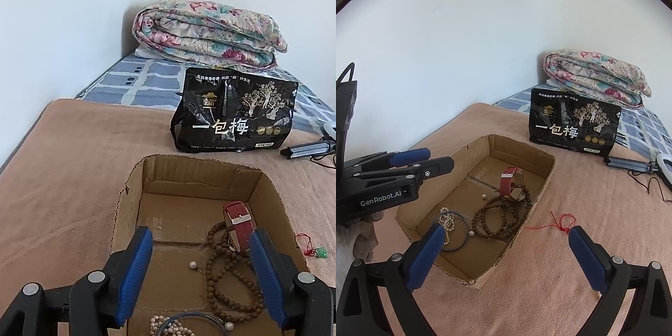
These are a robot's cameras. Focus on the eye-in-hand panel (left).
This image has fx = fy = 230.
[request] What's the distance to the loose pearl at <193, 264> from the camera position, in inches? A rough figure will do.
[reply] Maybe 9 inches.
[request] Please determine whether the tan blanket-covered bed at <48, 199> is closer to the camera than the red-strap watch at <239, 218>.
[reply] Nope
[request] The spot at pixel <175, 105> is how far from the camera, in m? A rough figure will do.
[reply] About 0.59 meters.
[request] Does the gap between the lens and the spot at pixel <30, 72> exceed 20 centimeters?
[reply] Yep
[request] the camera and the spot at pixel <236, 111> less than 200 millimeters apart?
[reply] Nope
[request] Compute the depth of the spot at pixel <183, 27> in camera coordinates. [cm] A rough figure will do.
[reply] Roughly 92 centimeters from the viewpoint.
